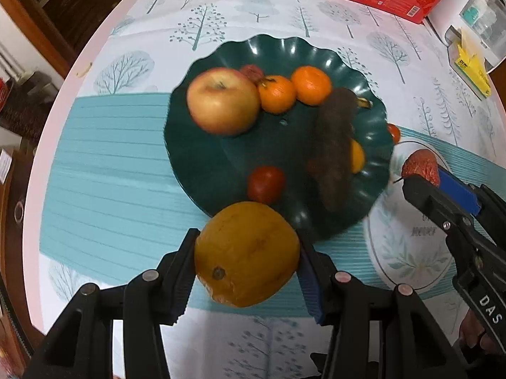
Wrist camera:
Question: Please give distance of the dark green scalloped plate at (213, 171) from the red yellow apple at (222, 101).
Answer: 6.8 centimeters

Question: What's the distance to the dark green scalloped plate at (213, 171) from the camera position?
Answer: 20.5 centimeters

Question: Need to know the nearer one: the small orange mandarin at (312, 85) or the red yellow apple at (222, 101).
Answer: the red yellow apple

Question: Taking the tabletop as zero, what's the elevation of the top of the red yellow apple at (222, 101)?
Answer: 6.3 centimeters

